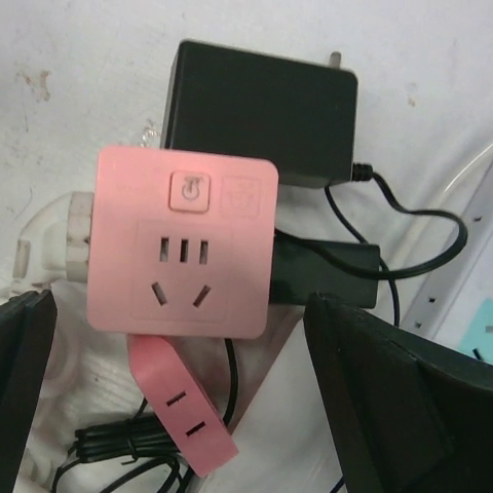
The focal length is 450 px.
After the pink adapter near [182, 228] and the black adapter near [258, 105] trade places, the black adapter near [258, 105] ends up on which side of where it started in the image, right or left?
Left
Swiping on a touchscreen showing this image from the white power strip near [479, 310] straight over to the black adapter near [258, 105], would the swipe go left or right?
Left
If a printer prints this photo starting from its bottom edge, which of the black adapter near [258, 105] or the white power strip near [479, 310] gets printed first?
The white power strip
If the photo were cut along a vertical line running between the white power strip near [479, 310] and the pink adapter near [182, 228], which piece would hold the white power strip near [479, 310], the right or left one?
Right
